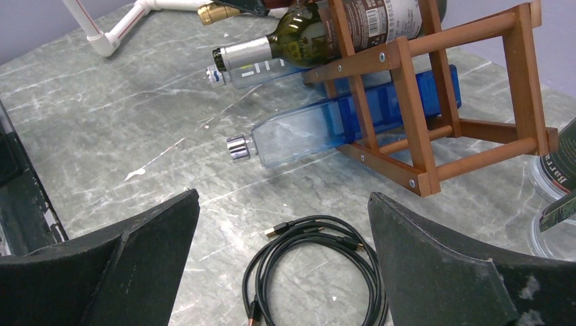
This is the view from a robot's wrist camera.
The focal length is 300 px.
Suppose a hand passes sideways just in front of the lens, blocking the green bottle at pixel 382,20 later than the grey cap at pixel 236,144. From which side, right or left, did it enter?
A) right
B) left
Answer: B
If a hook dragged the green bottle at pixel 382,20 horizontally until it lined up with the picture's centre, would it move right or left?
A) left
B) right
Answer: A
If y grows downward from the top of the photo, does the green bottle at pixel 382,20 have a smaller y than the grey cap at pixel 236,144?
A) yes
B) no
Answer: A
